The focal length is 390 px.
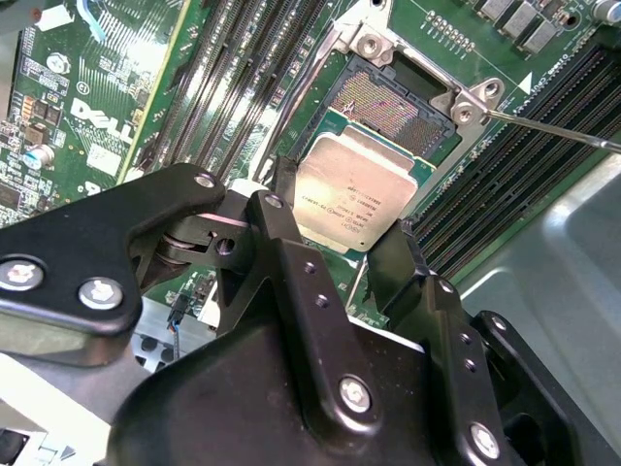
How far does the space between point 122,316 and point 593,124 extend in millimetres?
182

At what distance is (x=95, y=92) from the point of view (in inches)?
6.11

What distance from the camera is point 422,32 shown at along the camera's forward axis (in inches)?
5.46

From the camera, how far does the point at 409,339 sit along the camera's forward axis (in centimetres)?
10.5

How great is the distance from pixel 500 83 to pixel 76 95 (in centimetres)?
17.0

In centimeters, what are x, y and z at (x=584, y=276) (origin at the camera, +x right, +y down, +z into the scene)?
(11.1, 1.8, 15.3)

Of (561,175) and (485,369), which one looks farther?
(561,175)

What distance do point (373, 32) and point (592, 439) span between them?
5.23 inches

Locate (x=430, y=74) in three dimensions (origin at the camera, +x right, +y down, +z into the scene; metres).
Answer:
(0.046, -0.059, 0.145)

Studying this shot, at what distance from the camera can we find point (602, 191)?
16.5 centimetres

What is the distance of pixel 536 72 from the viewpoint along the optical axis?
145 millimetres

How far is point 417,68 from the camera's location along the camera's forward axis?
145mm

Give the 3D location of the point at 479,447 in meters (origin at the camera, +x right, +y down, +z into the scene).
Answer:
(0.029, 0.037, 0.065)

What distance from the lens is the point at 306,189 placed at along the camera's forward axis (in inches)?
5.48

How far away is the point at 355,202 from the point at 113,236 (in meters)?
0.087

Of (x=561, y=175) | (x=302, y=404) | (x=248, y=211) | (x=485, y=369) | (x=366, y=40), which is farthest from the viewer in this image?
(x=561, y=175)

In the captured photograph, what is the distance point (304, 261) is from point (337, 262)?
0.385 ft

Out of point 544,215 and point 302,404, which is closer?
point 302,404

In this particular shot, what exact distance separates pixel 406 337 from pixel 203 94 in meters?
0.117

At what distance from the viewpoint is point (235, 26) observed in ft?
0.452

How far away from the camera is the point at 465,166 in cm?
16.9

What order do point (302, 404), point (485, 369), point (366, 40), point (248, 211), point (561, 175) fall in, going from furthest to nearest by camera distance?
point (561, 175), point (366, 40), point (248, 211), point (485, 369), point (302, 404)

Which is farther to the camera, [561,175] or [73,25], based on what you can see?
[561,175]
